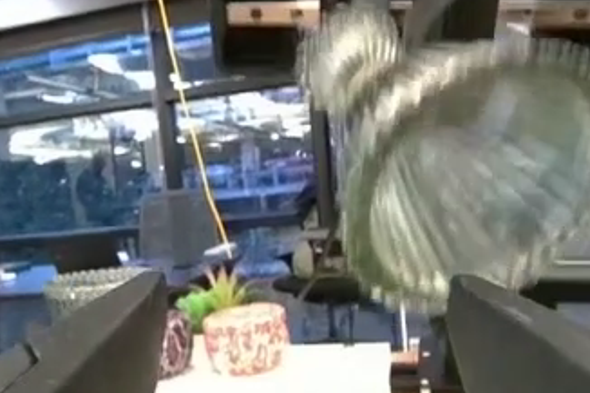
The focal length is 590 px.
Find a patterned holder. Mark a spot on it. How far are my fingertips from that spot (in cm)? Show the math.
Where the fingertips would meet: at (305, 298), depth ~ 11.0 cm
Patterned holder: at (248, 337), depth ~ 41.0 cm
Ahead = object depth - fingertip depth = 41.0 - 11.0 = 30.0 cm
Right of the fingertips ~ -1.2 cm
Down from the fingertips ~ 8.0 cm
Distance = sqrt(ahead**2 + right**2 + down**2) = sqrt(30.0**2 + (-1.2)**2 + 8.0**2) = 31.1 cm
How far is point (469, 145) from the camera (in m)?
0.151
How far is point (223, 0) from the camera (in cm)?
28.4
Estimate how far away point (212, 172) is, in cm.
346.5
